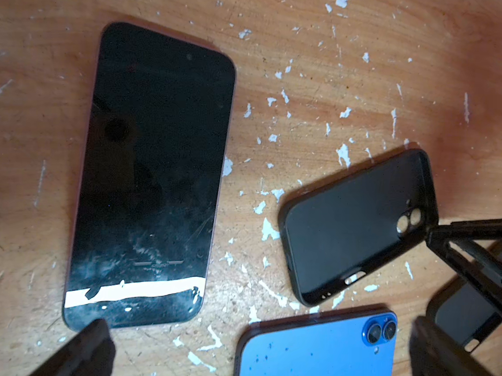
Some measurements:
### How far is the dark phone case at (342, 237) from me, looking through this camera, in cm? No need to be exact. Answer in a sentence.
The depth is 22 centimetres.

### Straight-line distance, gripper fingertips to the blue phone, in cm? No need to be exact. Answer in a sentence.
That's about 16 centimetres.

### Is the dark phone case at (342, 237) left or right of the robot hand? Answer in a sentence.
That's right.

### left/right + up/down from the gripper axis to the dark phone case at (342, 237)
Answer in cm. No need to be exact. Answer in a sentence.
Go 7 centimetres right and 6 centimetres down.

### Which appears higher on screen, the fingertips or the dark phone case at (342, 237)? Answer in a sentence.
The dark phone case at (342, 237) is higher in the image.

